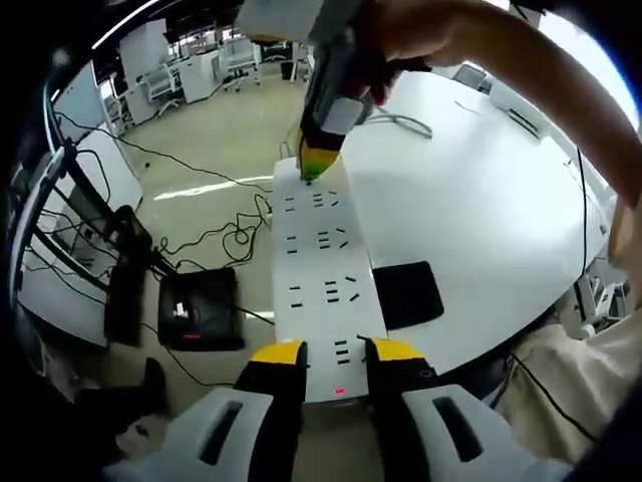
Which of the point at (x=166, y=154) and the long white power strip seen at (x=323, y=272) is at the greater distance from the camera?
the point at (x=166, y=154)
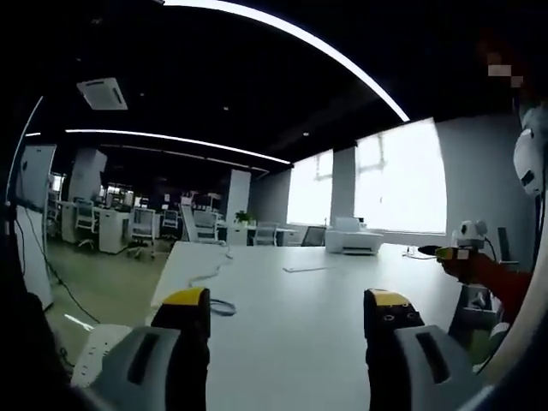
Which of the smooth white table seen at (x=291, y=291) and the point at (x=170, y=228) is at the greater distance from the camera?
the point at (x=170, y=228)
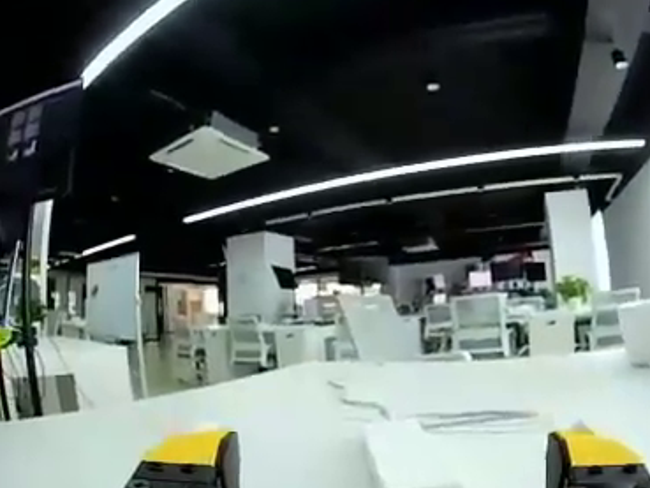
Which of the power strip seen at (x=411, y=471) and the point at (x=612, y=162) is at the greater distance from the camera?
the point at (x=612, y=162)
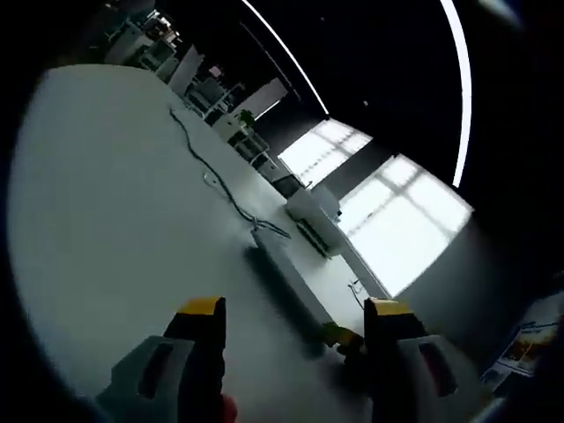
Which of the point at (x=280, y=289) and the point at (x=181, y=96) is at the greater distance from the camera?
the point at (x=181, y=96)
